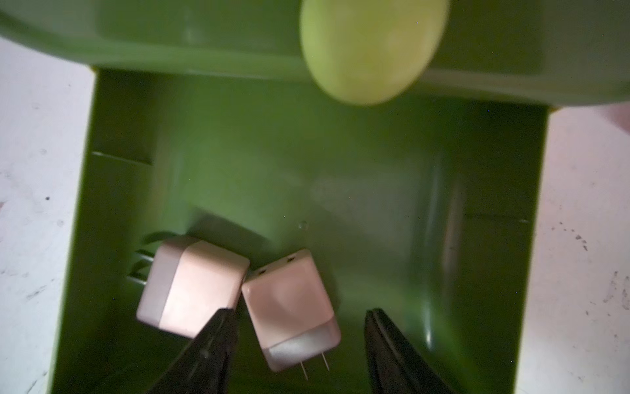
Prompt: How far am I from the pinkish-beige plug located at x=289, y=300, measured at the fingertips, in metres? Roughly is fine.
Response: 0.02 metres

